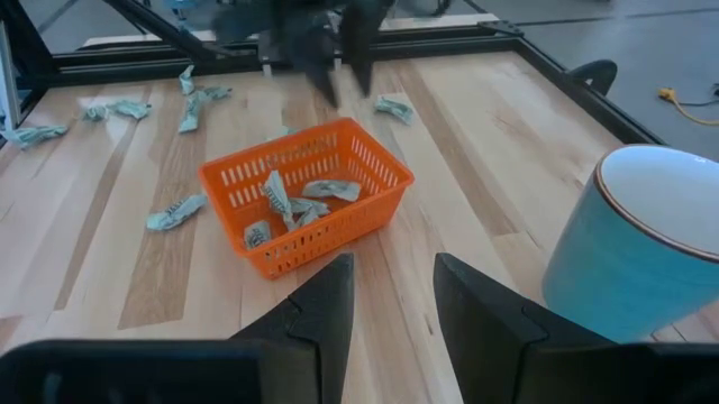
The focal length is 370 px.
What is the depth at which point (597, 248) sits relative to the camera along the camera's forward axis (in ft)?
0.707

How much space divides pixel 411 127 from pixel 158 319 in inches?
13.13

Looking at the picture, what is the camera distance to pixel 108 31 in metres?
2.500

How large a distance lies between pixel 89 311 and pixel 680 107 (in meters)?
2.854

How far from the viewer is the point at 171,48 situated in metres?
0.552

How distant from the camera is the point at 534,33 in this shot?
2.876 metres

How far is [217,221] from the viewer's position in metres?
0.339

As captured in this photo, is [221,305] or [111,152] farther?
[111,152]

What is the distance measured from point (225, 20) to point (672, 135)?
245.9cm

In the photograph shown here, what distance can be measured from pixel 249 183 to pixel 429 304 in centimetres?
19.2

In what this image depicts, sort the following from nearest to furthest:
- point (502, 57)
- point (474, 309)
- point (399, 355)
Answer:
point (474, 309) → point (399, 355) → point (502, 57)

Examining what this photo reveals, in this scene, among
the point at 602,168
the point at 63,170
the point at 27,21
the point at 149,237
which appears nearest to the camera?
the point at 602,168

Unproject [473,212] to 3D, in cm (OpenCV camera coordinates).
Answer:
(10.7, 0.8, 35.1)

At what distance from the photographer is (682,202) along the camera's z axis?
0.651 feet

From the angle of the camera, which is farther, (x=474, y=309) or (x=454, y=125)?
(x=454, y=125)

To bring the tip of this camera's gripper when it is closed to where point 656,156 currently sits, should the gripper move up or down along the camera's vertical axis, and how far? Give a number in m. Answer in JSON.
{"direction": "up", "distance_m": 0.049}

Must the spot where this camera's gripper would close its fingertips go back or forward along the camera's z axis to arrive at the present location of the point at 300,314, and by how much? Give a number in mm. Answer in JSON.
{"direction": "back", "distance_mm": 42}

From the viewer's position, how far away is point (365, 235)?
33.0cm

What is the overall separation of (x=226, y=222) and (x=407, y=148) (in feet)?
0.760

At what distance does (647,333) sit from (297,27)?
1.068ft

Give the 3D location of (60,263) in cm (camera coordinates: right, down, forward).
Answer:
(-25.3, 4.9, 30.4)

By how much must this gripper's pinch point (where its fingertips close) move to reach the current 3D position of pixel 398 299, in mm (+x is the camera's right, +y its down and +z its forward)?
(18, 55, 177)

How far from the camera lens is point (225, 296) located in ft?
0.934

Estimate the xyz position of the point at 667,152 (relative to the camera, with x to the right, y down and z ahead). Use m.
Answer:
(0.194, -0.033, 0.229)

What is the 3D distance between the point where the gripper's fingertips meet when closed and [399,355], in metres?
0.170

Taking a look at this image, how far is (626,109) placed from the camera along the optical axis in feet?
6.953
